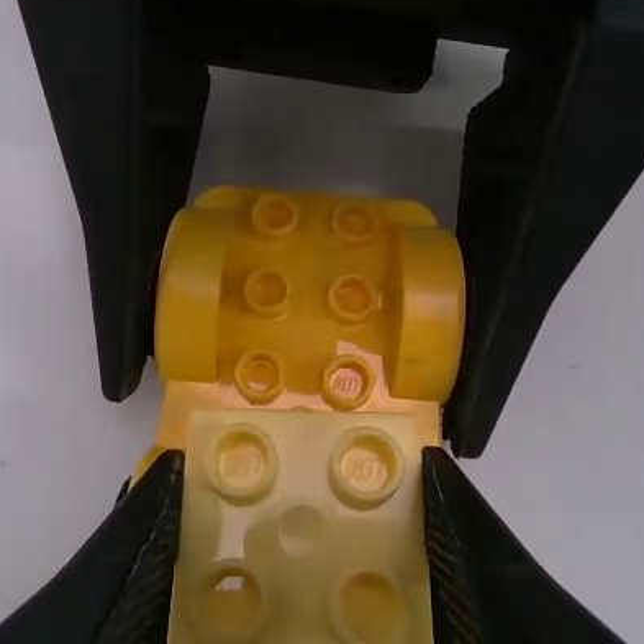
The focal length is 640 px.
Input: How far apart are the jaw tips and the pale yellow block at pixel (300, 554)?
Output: 1 centimetre
